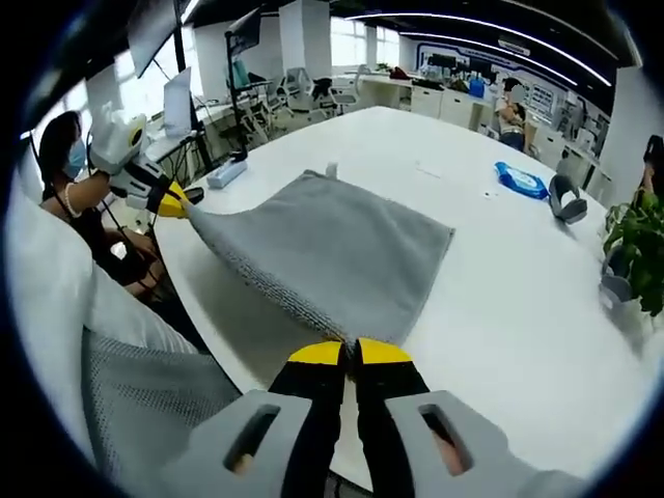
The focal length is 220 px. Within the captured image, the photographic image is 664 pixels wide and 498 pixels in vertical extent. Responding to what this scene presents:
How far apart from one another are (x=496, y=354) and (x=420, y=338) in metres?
0.11

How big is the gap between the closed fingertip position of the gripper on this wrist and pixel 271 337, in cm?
16.5

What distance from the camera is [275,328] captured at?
25.1cm

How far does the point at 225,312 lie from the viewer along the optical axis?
0.26 m

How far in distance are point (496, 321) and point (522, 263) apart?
0.15m

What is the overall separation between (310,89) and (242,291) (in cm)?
354.6

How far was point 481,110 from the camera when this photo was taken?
6.842 ft

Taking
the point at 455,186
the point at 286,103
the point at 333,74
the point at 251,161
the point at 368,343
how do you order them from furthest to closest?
the point at 333,74 > the point at 286,103 > the point at 251,161 > the point at 455,186 > the point at 368,343

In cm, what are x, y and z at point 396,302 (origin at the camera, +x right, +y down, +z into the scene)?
(6.7, 7.6, 26.5)

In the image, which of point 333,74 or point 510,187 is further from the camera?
point 333,74

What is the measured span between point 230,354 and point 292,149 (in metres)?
0.58

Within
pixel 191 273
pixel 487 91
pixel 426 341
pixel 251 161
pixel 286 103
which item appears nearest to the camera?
pixel 426 341

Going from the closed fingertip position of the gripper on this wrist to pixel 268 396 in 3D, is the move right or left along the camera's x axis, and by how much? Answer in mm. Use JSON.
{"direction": "left", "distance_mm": 36}

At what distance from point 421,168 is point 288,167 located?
1.123 feet

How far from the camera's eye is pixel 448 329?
0.24 metres

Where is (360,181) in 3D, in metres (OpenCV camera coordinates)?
(0.037, -0.136, 0.475)

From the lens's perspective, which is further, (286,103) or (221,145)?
(286,103)

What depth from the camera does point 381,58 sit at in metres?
4.45

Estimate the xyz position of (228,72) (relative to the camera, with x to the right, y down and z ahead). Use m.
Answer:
(-0.926, -1.368, 1.181)

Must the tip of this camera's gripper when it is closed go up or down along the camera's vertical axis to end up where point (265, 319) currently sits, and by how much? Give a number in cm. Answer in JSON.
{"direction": "down", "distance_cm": 4.4}

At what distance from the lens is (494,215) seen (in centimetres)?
39.1

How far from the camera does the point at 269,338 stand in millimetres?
241

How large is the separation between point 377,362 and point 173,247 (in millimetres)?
455

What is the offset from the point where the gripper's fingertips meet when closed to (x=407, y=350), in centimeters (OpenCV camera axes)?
(6.3, 7.1, 10.0)

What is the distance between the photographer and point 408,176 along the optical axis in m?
0.49

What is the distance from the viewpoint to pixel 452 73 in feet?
12.49

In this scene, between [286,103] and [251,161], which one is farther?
[286,103]
